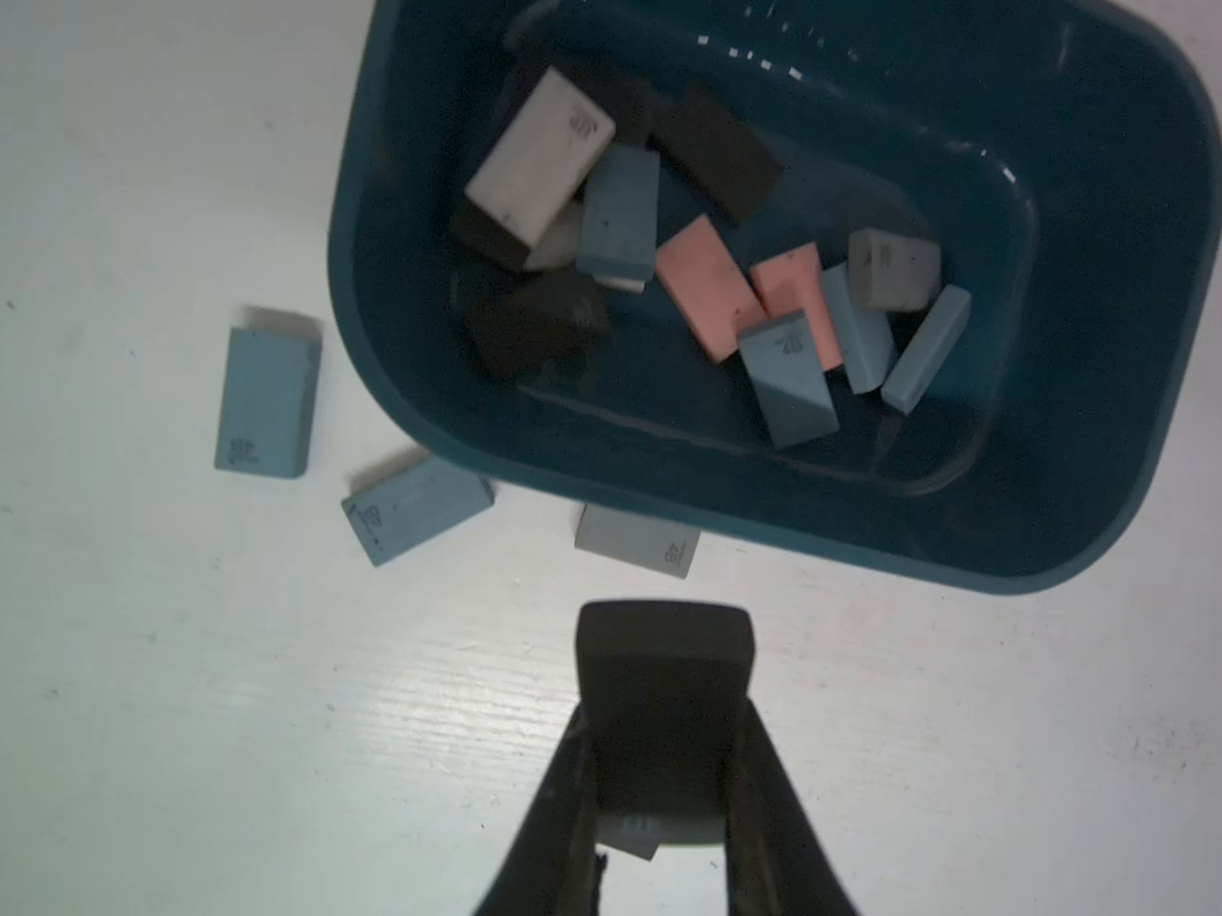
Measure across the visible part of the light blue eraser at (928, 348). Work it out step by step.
Physical size ≈ 4.8 cm
Opposite edges: (892, 406), (965, 291)
Size in the image = √((965 - 892)² + (406 - 291)²) = 136 px
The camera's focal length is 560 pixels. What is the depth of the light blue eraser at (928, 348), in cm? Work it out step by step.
Distance from the camera = focal length · physical size / size in the image = 560 · 4.8 / 136 = 19.8 cm
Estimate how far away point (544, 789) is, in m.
0.074
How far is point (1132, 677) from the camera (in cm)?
26.2
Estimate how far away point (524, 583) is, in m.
0.211
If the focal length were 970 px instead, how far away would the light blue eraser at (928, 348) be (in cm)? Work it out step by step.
Distance from the camera = focal length · physical size / size in the image = 970 · 4.8 / 136 = 34.2 cm
